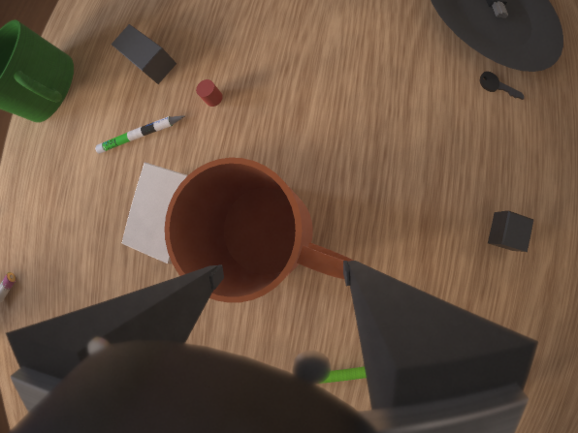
What is the forward (approach-axis) distance from the jaw tips to the cube at pixel 510,231?
(A) 2 cm
(B) 3 cm
(C) 7 cm
(D) 13 cm
C
In the wrist camera's image, what's the vertical gap between the box at pixel 151,211 and the gripper's pointing direction, in centimeters? Roughly is fine.
2 cm up
How deep is the box at pixel 151,211 relative to the fingertips, in the gripper's pointing direction?
(A) 1 cm
(B) 5 cm
(C) 2 cm
(D) 3 cm
B
Looking at the image, is the box at pixel 151,211 situated on the gripper's left or right?
(A) right
(B) left
B
teleop check: sideways distance from claw to the block at pixel 144,53?
(A) 13 cm left
(B) 13 cm right
A
How far ahead of the fingertips, along the gripper's axis, is the key at pixel 496,85?
(A) 11 cm
(B) 6 cm
A
